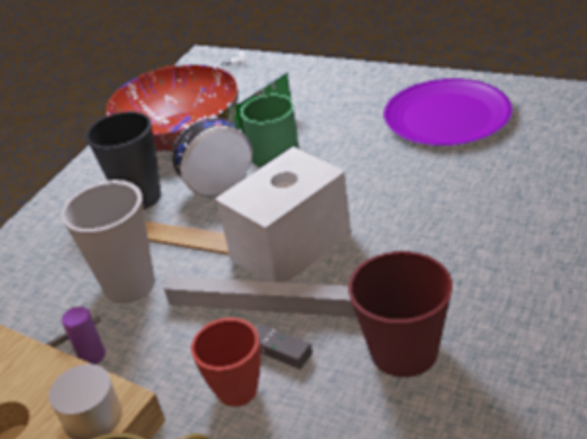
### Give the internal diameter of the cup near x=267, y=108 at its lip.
Roughly 6 centimetres

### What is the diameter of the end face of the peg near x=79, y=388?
Roughly 5 centimetres

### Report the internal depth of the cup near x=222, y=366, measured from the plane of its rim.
Roughly 6 centimetres

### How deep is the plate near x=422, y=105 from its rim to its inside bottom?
Roughly 1 centimetre

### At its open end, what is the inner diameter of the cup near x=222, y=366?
Roughly 5 centimetres

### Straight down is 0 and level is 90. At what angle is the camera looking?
Roughly 52°

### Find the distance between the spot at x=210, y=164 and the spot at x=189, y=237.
Roughly 9 centimetres

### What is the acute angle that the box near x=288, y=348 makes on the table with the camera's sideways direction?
Roughly 32°

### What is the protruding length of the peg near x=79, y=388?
Roughly 4 centimetres

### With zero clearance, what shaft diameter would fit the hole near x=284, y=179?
Roughly 3 centimetres

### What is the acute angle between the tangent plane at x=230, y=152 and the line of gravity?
Roughly 0°

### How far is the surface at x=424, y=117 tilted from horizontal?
Roughly 0°

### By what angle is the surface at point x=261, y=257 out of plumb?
Roughly 1°

